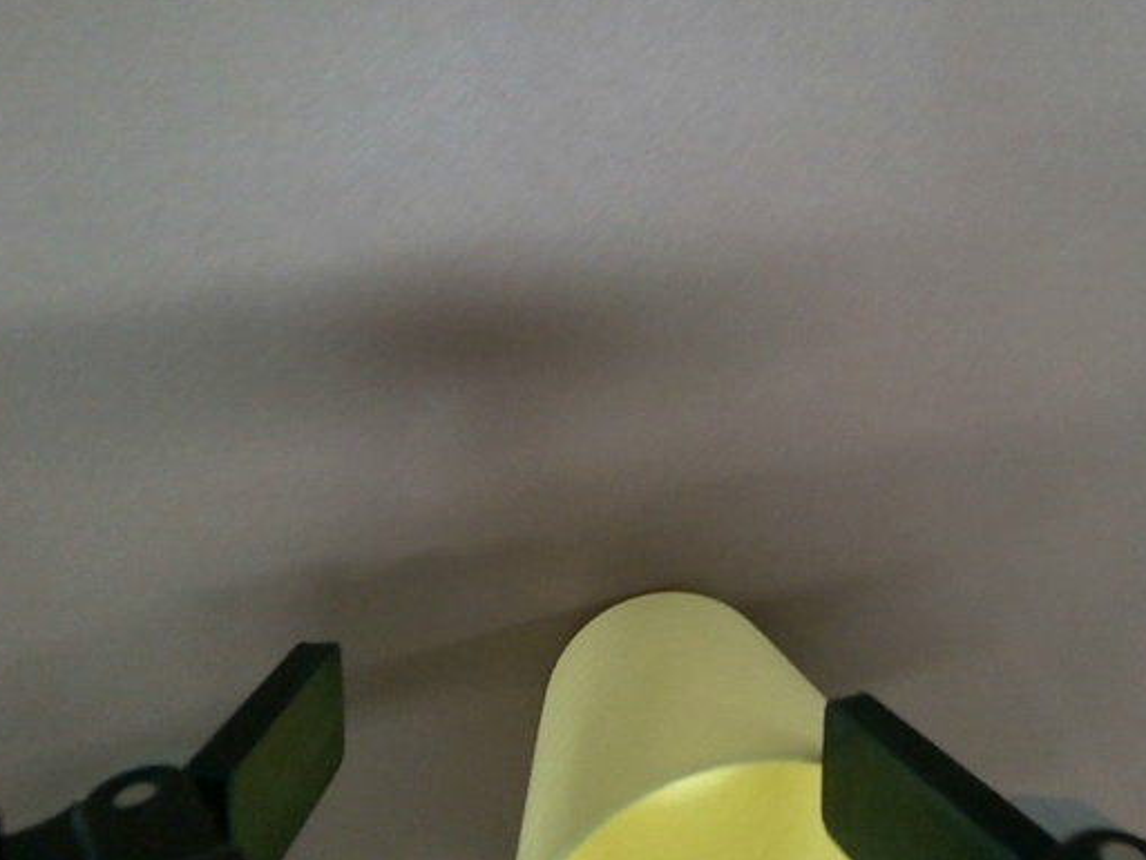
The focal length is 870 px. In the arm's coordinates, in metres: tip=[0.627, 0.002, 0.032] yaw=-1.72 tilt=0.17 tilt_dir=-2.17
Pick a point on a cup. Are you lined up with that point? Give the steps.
Cup: at (669, 729)
Where the gripper would land: (598, 663)
Error right in the picture ≈ 0.009 m
Error up in the picture ≈ 0.002 m
Picture right, in the arm's axes = (cos(yaw), sin(yaw)) = (cos(-1.72), sin(-1.72)) = (-0.149, -0.989)
Picture up, in the arm's axes = (-sin(yaw), cos(yaw)) = (0.989, -0.149)
Move = error right × picture right + error up × picture up = 0.009 × (-0.149, -0.989) + 0.002 × (0.989, -0.149) = (0.001, -0.009) m
Goal = tip + move = (0.627, 0.002) + (0.001, -0.009) = (0.628, -0.007) m
Length of the move = √(0.001² + (-0.009)²) = 0.009 m
Lined up (within 0.02 m)? 0.009 < 0.02, so yes
